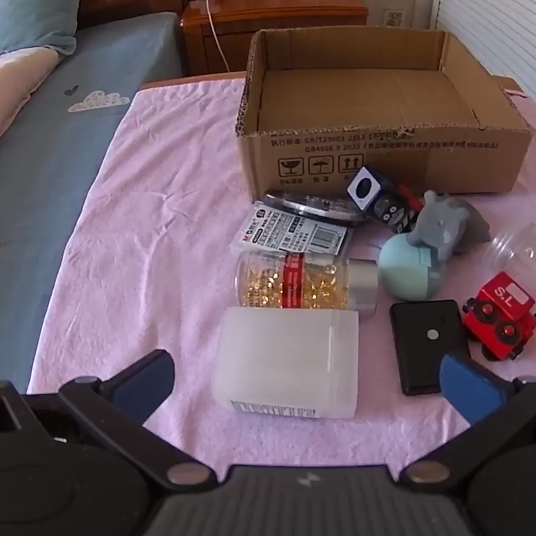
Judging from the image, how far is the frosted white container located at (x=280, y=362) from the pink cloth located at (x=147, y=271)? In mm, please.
~154 millimeters.

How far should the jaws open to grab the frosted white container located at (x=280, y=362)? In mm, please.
~81 millimeters.

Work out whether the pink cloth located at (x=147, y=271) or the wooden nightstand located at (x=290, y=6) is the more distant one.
The wooden nightstand.

